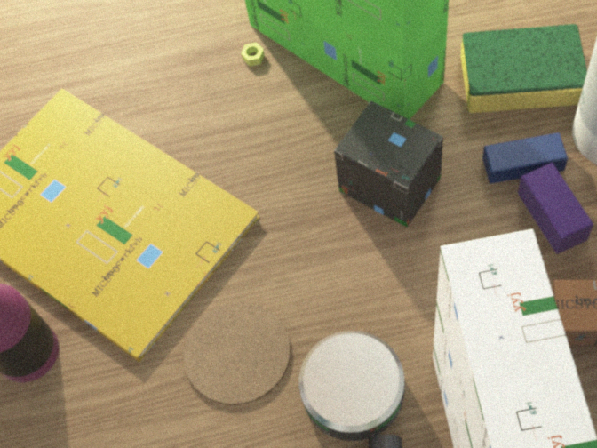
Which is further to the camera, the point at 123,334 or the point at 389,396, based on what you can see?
the point at 123,334

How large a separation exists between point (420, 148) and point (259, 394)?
247 millimetres

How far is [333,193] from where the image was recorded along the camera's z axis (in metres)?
0.899

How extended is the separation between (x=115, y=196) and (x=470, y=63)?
0.353 m

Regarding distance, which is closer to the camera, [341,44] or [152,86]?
[341,44]

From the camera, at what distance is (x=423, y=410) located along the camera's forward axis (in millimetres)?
797

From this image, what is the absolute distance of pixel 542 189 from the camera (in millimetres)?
841

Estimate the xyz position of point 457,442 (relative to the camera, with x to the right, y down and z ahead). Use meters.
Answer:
(0.122, 0.168, 0.748)

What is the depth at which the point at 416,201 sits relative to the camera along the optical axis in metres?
0.857

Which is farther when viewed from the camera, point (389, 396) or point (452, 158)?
point (452, 158)

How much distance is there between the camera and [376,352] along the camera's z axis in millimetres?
787

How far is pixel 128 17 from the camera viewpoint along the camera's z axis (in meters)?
1.018

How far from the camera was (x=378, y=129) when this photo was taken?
2.754 ft

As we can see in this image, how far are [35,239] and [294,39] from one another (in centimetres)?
31.0

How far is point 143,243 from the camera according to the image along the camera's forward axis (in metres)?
0.882

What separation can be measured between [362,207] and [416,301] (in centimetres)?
10.5

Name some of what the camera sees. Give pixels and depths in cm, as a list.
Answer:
- block (554, 208): 83.2 cm
- book (100, 221): 89.7 cm
- sponge (523, 68): 90.1 cm

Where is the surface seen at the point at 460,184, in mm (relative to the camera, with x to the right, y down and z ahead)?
(149, -36, 890)
